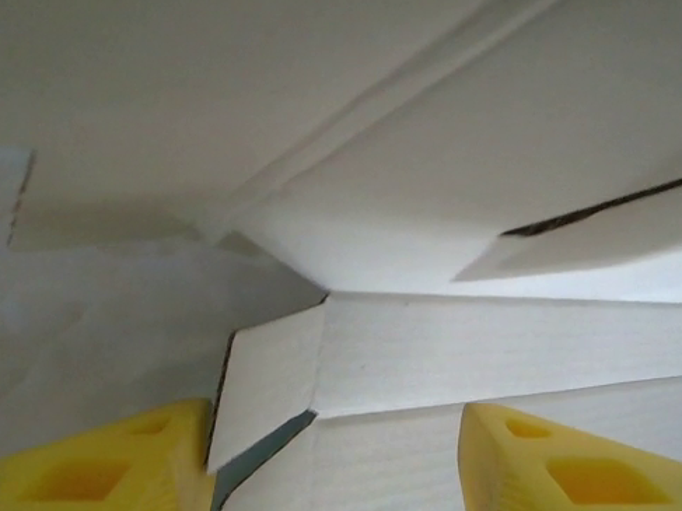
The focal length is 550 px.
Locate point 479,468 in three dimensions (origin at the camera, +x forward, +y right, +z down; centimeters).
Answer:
(8.5, 2.1, 3.2)

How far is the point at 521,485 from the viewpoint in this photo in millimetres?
68

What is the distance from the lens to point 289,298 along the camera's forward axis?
5.69 inches

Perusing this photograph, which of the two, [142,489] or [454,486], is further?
[454,486]

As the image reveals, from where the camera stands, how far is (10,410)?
0.347 feet

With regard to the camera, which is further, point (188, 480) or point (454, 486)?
point (454, 486)

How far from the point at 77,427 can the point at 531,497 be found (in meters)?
0.089

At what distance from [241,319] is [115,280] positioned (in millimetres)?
31

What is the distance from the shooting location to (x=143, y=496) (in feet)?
0.208

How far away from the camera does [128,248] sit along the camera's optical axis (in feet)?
0.399

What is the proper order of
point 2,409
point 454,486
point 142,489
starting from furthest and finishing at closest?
point 454,486
point 2,409
point 142,489

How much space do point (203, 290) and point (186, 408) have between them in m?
0.048

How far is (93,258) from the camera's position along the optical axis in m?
0.117

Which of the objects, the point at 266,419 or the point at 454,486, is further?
the point at 454,486

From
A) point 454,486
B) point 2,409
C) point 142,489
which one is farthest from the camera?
point 454,486

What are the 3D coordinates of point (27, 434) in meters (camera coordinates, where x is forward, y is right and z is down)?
(0.107, -0.061, 0.035)

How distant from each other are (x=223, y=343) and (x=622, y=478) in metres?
0.089

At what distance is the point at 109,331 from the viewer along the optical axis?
118 millimetres

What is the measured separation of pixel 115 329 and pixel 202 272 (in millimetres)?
23

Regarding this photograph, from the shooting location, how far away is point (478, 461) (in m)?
0.086

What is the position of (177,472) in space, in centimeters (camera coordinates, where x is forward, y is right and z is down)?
(7.4, -2.2, 2.9)

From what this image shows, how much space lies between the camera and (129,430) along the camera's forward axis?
0.259 feet

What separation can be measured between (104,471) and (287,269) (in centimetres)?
7.8
